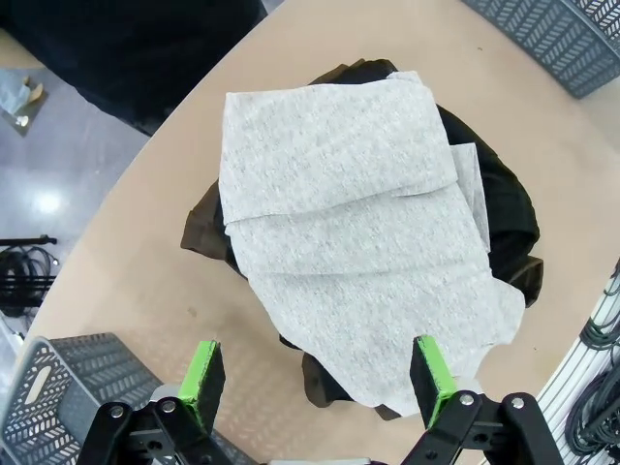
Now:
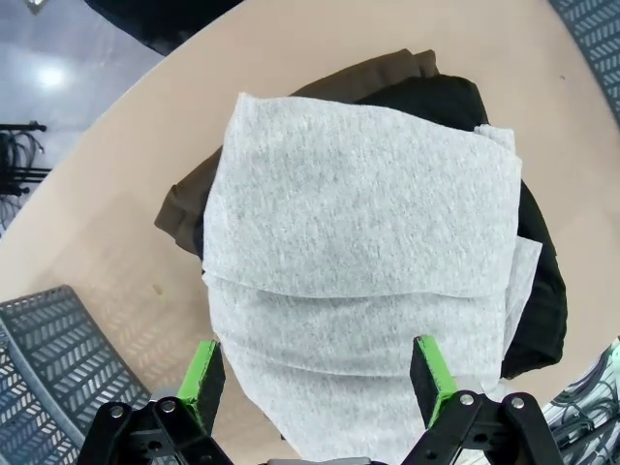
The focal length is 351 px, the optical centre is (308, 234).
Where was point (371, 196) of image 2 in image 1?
[327, 136]
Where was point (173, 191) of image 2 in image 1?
[192, 214]
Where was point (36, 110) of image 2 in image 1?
[44, 226]
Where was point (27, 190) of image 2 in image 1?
hidden
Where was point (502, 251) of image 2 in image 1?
[437, 150]
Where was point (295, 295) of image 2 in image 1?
[293, 212]
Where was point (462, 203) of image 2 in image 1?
[392, 124]
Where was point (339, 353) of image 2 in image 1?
[339, 255]
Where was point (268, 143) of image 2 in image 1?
[250, 117]
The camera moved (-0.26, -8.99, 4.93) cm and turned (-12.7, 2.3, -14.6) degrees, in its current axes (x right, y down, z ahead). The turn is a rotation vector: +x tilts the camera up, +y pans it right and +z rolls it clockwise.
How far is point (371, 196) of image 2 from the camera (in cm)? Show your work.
Match in image 1: (327, 136)
Lens distortion: small
Corrected for the turn = (327, 136) rotated by (12.7, -2.3, 14.6) degrees = (351, 54)
Shift in y = 54 - 196 = -142 px
Pixels from centre = 54 - 234 = -180 px
Depth = (focal length · move down - pixels from centre · move ahead) / shift = (351 · (-8.99) - (-180) · 4.93) / (-142) = (-3155.49 - (-887.4)) / (-142) = -2268.09 / (-142) = 16.0 cm
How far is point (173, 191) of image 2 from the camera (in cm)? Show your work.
Match in image 1: (192, 214)
Lens distortion: too large to triangulate
Estimated depth ≈ 26.8 cm
